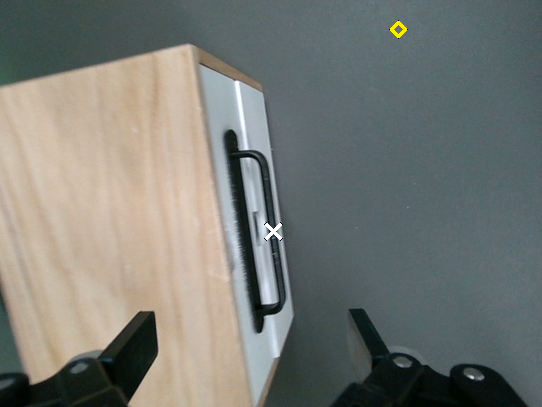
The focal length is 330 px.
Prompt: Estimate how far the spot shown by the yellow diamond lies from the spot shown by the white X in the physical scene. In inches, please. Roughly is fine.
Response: The 3D distance between the spot shown by the white X and the spot shown by the yellow diamond comes to 12 inches.

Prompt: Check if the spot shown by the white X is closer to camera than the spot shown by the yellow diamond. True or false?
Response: true

